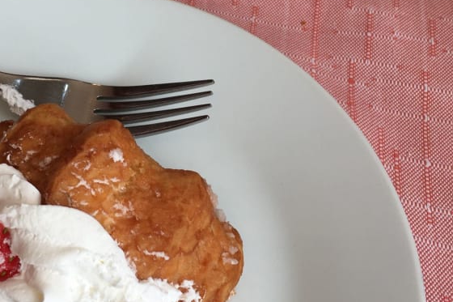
### The whipped cream swirl at 69,291 and the fork tines at 147,104: distance?
99 millimetres

### Pick the farther one: the dessert with cream or the fork tines.
The fork tines

### Please tell me the depth of the golden brown pastry as seen from the camera.
302 millimetres

### What's the camera depth reading for the whipped cream swirl?
285 millimetres

### How far apart, point to point, are the golden brown pastry at 124,197 and the point at 2,180?
40 millimetres

